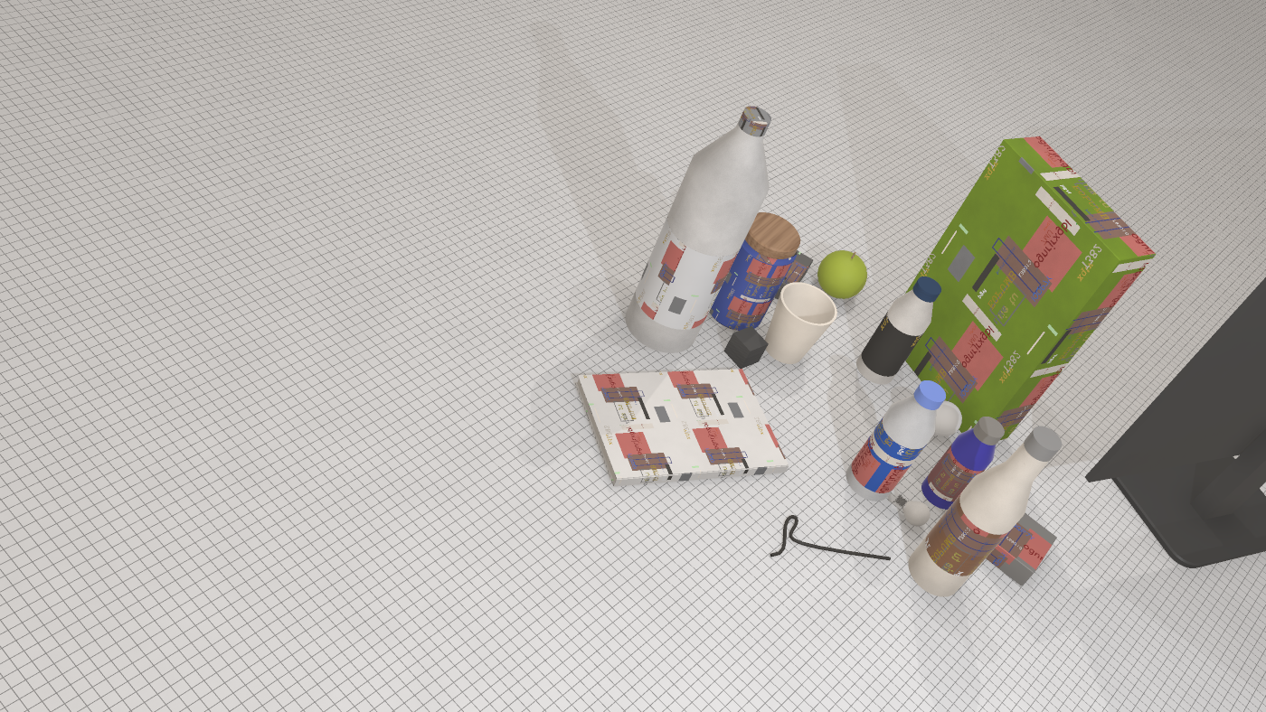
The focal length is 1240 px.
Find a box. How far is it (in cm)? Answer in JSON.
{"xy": [1021, 283], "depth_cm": 138.9}
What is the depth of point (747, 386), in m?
1.421
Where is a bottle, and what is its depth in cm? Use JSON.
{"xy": [895, 443], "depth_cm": 131.1}
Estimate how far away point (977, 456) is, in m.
1.340
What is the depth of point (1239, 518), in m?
1.536
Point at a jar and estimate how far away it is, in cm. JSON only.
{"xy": [756, 272], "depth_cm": 143.0}
